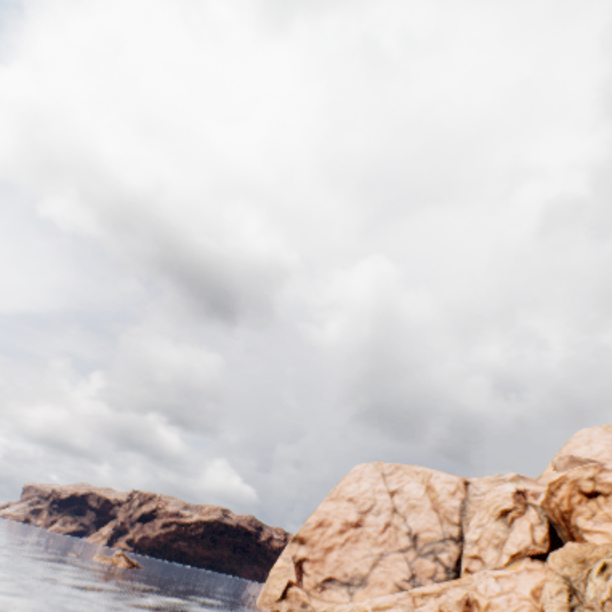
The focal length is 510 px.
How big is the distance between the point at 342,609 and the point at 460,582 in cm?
1773

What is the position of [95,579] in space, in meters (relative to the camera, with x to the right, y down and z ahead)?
(-25.39, 33.19, 56.81)

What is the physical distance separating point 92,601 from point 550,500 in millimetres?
53344

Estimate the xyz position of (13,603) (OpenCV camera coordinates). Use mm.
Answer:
(-21519, 22018, 34247)

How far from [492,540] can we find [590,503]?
12.7 meters

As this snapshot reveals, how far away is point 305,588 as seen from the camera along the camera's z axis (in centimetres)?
7455

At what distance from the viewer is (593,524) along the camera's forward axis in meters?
55.6

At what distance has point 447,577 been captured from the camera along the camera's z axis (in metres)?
71.4

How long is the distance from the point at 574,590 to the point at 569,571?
2631mm

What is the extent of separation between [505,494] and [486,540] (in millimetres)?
7183

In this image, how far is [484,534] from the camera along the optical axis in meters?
64.8

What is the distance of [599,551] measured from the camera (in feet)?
150

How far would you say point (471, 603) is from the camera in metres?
51.3

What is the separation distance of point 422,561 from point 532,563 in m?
21.4

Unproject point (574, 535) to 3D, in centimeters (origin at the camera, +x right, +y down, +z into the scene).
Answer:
(3056, 2672, 5670)

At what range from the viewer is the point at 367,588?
72.9m

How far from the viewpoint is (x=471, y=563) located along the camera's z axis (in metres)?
62.0

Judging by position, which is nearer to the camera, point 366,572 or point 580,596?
point 580,596

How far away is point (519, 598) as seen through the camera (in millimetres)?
50899
